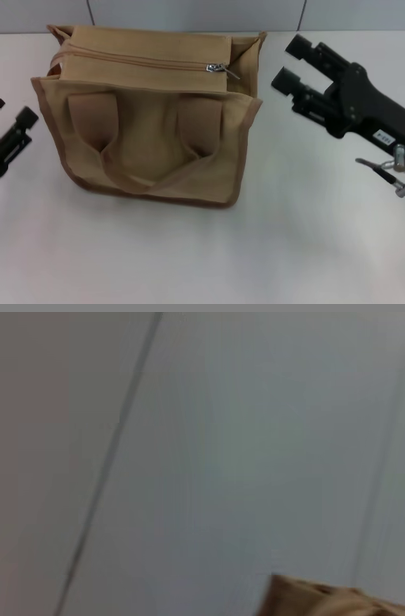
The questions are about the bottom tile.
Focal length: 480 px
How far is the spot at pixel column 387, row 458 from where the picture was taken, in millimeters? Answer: approximately 701 mm
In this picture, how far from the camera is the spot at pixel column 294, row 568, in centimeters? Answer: approximately 60.0 cm
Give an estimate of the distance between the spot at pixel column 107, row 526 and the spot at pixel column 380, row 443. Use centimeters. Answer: approximately 42.4 cm
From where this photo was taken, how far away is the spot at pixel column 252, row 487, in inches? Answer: approximately 22.2 in
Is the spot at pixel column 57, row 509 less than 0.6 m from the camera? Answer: yes
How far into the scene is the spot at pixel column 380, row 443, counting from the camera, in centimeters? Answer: approximately 69.1 cm
